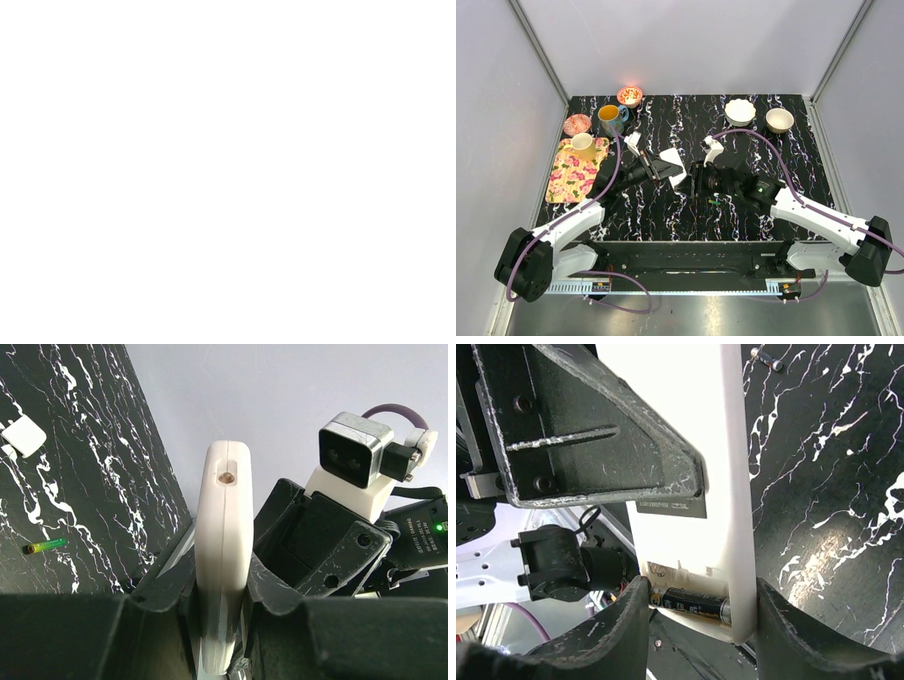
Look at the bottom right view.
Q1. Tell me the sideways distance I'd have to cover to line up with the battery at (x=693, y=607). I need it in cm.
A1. left by 0.4 cm

